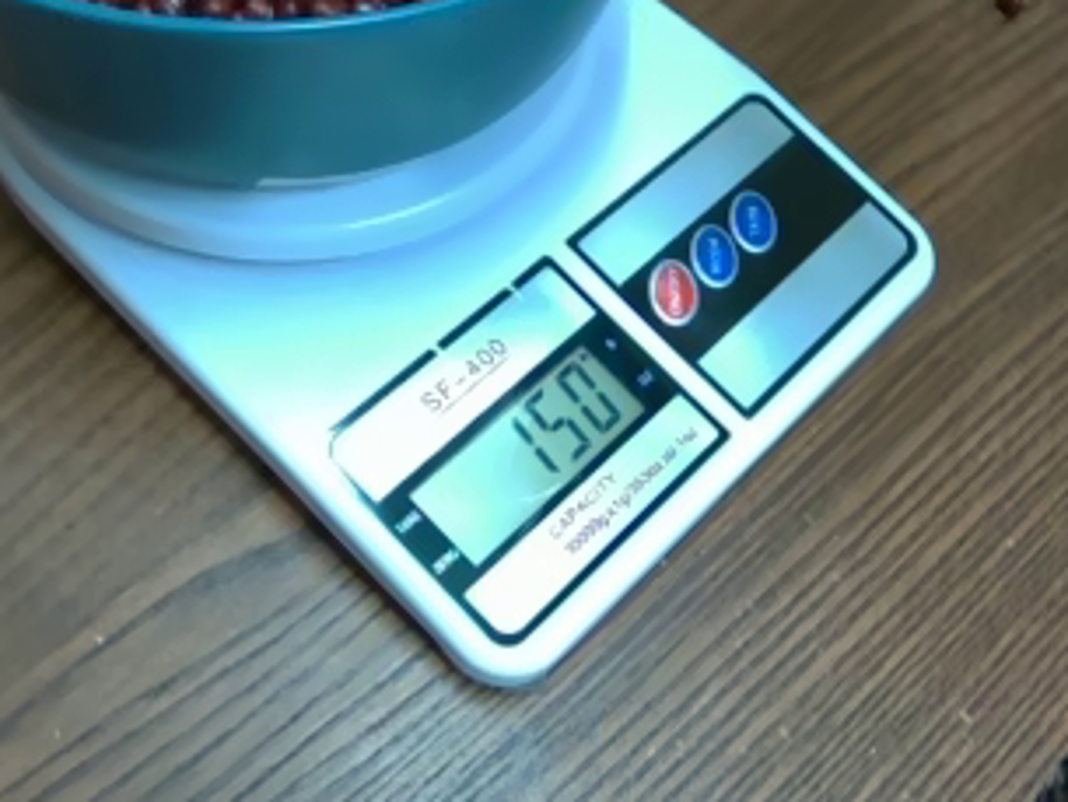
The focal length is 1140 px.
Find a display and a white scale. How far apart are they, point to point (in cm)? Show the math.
Display: at (565, 418), depth ≈ 23.6 cm
White scale: at (516, 330), depth ≈ 24.1 cm
Difference across the image ≈ 2.1 cm
Depth difference = 24.1 − 23.6 = 0.5 cm
Distance = √(difference across the image² + depth difference²) = √(2.1² + 0.5²) = 2.2 cm
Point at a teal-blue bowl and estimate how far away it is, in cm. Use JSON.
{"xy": [299, 99], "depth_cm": 18.4}
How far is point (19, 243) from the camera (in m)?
0.265
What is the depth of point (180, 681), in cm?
22.3
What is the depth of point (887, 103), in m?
0.307
